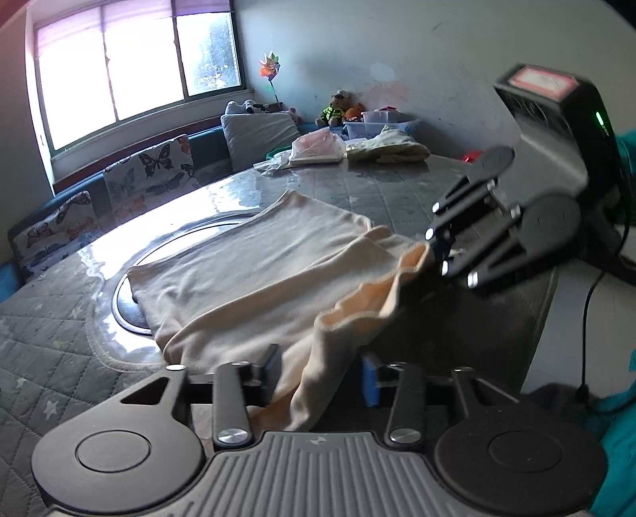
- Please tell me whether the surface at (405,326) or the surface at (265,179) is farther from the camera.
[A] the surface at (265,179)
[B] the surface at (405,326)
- [A]
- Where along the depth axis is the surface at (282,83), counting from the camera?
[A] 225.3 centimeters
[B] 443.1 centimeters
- [A]
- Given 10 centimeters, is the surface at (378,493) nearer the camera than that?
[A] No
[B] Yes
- [B]
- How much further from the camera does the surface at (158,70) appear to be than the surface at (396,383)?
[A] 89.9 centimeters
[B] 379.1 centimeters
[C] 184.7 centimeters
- [C]
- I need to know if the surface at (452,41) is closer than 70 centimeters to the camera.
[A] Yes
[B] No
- [B]
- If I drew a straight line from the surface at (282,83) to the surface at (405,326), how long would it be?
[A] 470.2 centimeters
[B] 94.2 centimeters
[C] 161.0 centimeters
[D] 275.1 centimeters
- [D]
